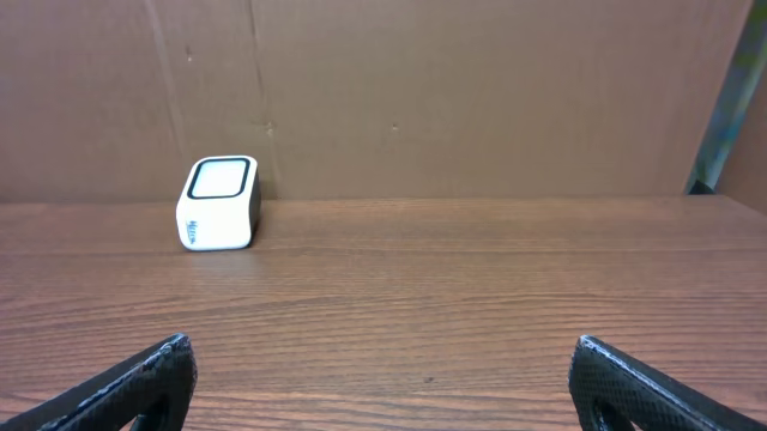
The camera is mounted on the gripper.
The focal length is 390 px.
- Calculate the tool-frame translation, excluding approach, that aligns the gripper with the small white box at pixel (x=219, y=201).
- 0.203 m to the left; 0.116 m down
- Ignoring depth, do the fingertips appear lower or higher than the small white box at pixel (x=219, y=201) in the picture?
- lower
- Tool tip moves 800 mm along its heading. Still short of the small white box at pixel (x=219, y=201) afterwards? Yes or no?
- no
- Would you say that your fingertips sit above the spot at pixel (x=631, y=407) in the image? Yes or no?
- yes
